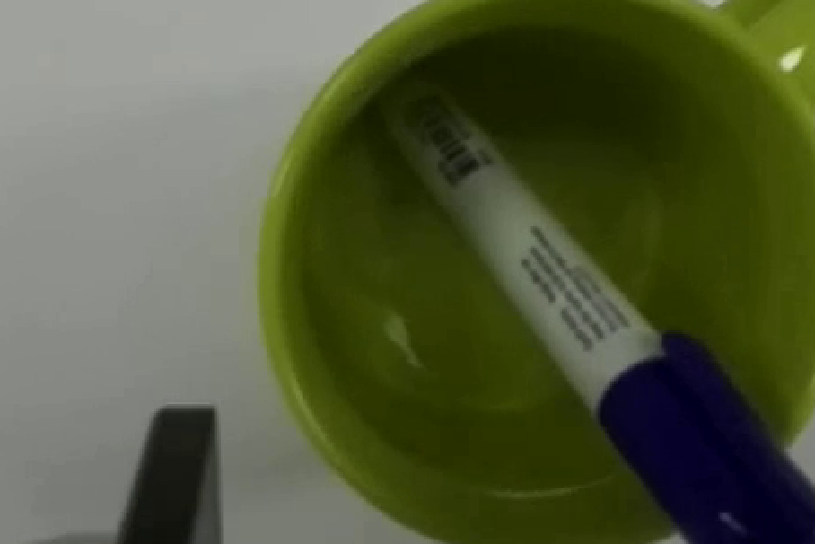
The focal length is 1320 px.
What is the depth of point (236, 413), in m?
0.290
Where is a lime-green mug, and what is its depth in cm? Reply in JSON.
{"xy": [727, 259], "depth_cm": 24.0}
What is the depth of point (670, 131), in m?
0.257
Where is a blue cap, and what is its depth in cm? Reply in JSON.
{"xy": [727, 483], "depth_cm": 18.5}
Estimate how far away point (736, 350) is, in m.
0.227
